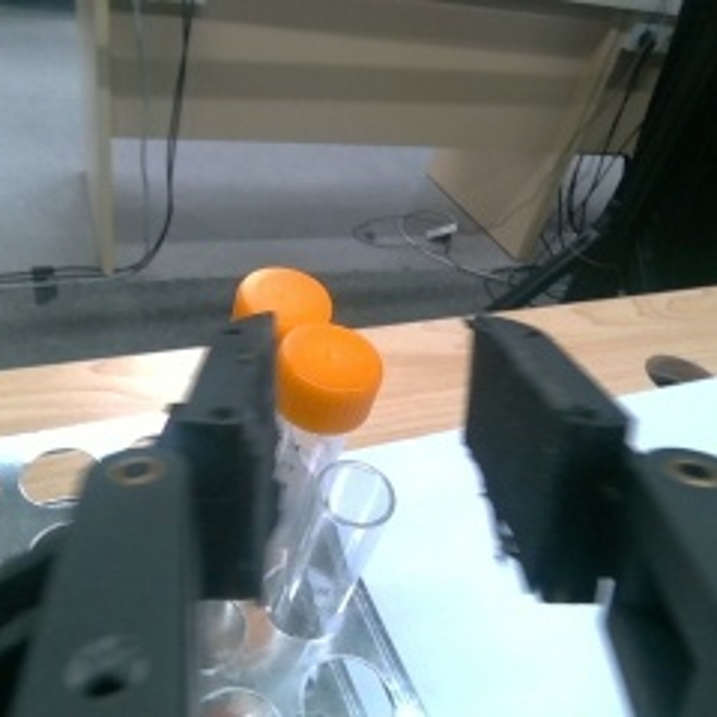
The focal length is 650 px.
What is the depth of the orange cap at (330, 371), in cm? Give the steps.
Actual size: about 2.1 cm
Edges: (330, 327), (330, 431)
Size in pixels = 431 - 327 = 104 px
Distance = focal length * actual size / size in pixels = 650 * 2.1 / 104 = 13.1 cm
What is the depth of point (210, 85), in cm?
131.5
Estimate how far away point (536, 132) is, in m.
1.654
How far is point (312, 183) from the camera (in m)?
2.076
